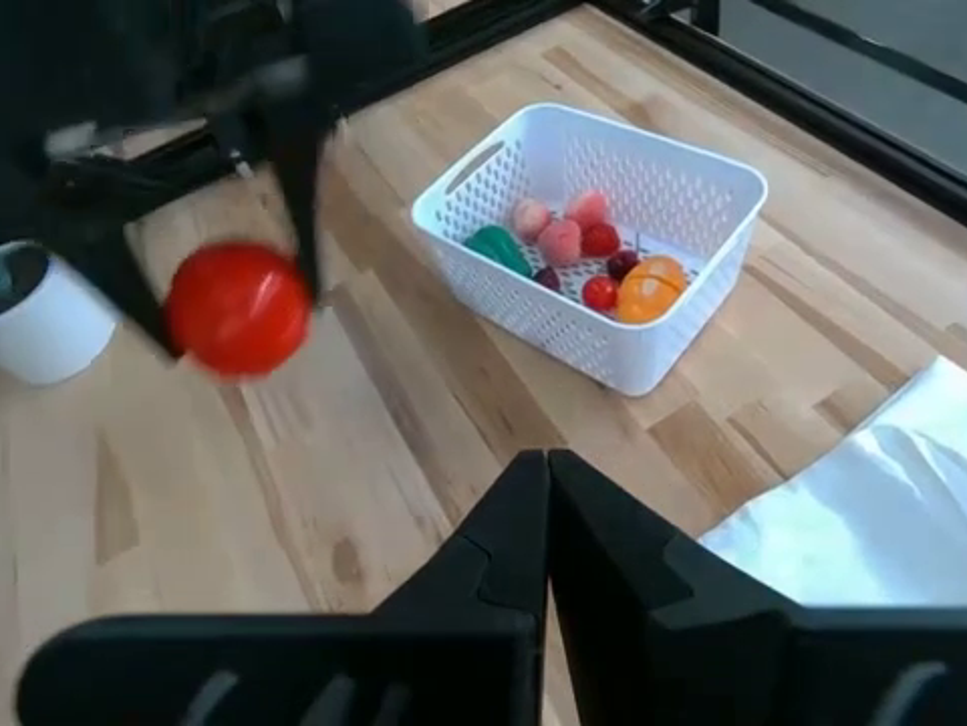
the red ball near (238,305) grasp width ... 2.0 in.
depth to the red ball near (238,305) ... 9.2 in.
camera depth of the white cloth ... 12.4 in.
